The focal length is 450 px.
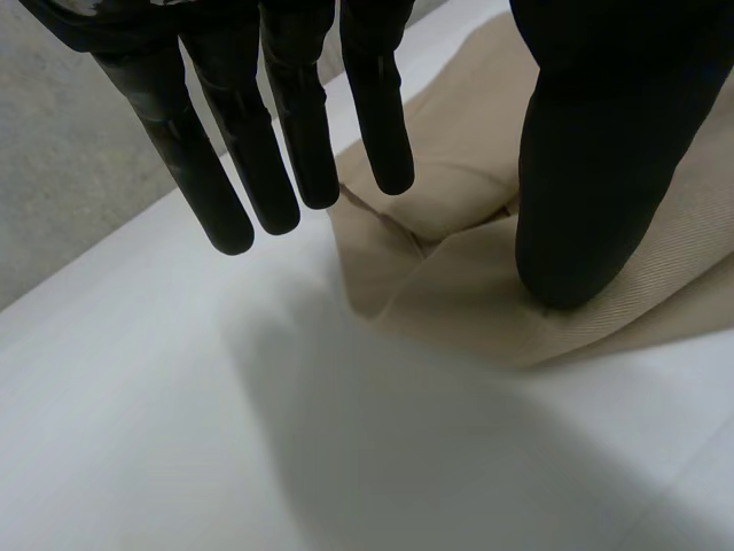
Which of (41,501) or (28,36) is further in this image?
(28,36)

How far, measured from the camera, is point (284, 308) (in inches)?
8.63

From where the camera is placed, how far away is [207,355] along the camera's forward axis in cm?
21.8

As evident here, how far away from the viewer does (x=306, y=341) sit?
19.5 cm

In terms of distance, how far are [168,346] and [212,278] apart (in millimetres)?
51

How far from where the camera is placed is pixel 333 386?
17.2 cm

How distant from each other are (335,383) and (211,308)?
0.353 ft

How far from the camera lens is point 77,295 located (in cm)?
38.8

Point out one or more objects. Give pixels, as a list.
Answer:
- shorts (460,264)

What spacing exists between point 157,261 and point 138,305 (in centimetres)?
6.2

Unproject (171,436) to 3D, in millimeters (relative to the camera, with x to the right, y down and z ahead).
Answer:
(-83, 66, 189)

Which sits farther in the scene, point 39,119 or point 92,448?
point 39,119

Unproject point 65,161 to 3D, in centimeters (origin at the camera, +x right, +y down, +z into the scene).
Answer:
(-32.0, -12.5, 47.2)

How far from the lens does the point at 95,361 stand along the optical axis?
0.854 feet

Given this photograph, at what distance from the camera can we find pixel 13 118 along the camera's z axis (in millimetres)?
440

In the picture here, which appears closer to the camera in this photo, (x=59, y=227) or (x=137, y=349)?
(x=137, y=349)

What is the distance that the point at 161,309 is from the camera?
10.68 inches

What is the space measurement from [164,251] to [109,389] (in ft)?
0.490
